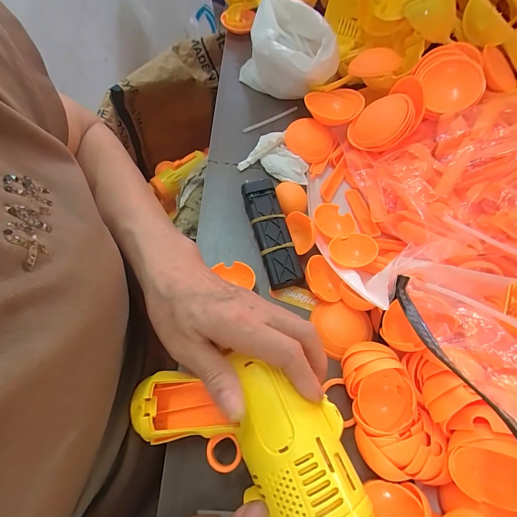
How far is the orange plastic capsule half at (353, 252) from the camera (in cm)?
28.2
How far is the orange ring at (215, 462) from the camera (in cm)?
21.0
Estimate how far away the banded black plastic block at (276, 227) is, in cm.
29.6
